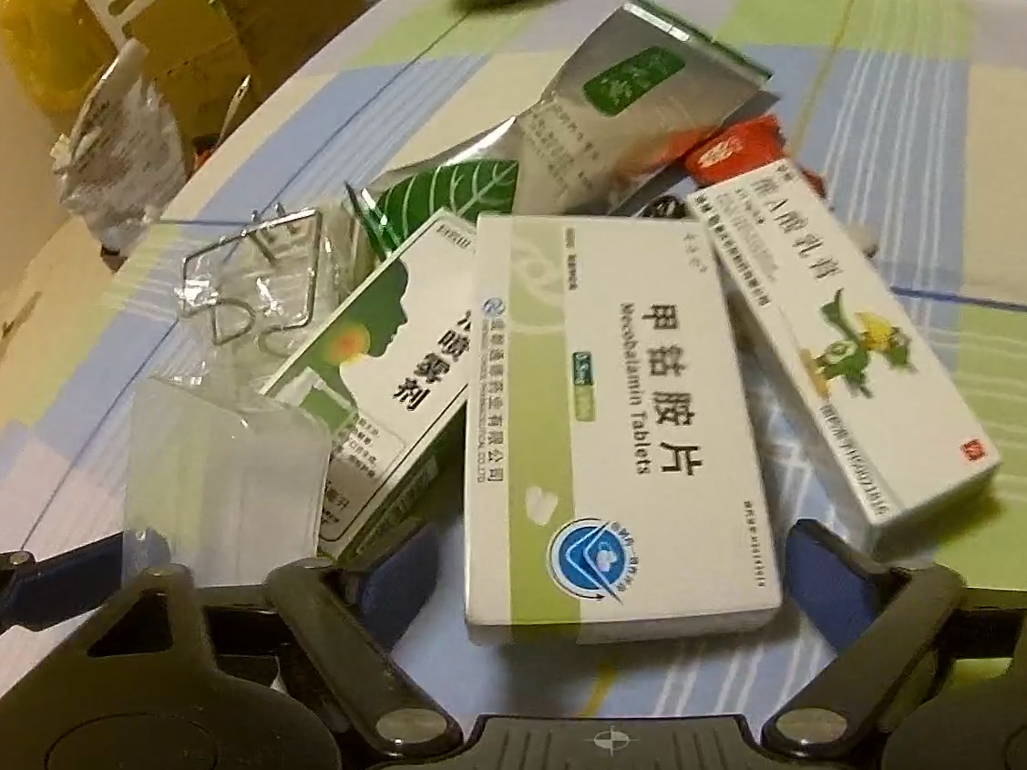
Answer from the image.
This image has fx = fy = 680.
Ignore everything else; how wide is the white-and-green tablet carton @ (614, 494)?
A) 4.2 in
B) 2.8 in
B) 2.8 in
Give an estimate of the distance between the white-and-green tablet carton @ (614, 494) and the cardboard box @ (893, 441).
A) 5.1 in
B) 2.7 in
B) 2.7 in
